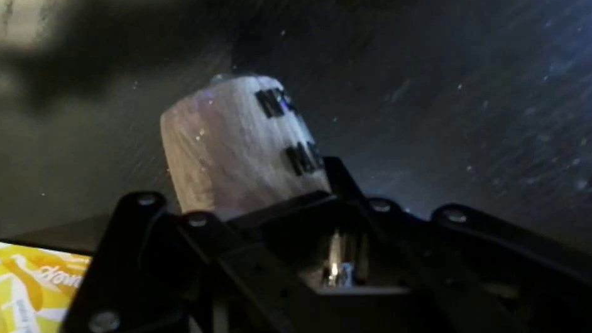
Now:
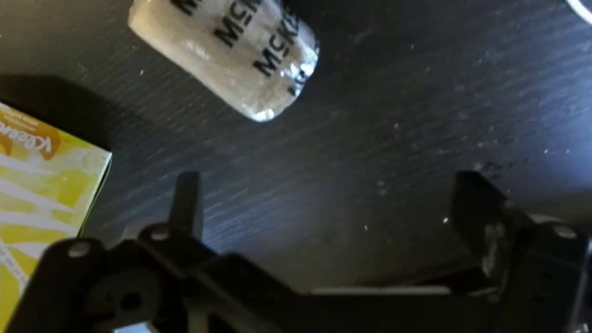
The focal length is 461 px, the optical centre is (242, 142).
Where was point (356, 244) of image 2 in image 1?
hidden
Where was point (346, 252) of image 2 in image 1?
hidden
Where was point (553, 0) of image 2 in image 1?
out of view
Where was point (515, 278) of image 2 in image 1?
on the gripper
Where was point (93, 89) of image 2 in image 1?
hidden
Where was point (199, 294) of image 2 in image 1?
on the gripper
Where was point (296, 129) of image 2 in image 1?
hidden
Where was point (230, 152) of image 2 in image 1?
hidden
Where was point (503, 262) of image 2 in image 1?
on the gripper
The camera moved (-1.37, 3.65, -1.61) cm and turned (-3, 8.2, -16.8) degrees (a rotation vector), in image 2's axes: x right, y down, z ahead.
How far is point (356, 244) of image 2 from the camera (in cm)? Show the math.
Same point in image 1: hidden, so can't triangulate
Depth ≈ 31.3 cm
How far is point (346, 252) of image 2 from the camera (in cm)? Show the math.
Same point in image 1: hidden, so can't triangulate
Depth ≈ 31.9 cm
